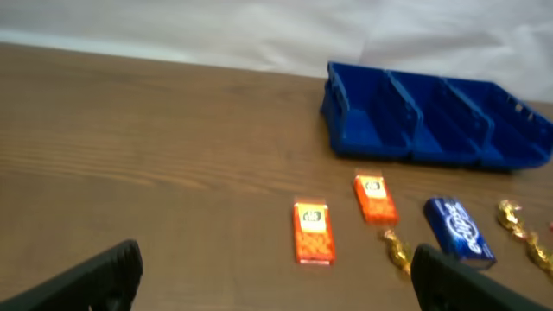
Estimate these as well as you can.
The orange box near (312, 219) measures 38 mm across.
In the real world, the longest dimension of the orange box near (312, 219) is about 64 mm.
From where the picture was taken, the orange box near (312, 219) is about 294 mm away.
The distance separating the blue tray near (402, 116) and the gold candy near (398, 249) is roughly 193 mm.
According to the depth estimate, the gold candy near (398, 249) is 284 mm from the camera.
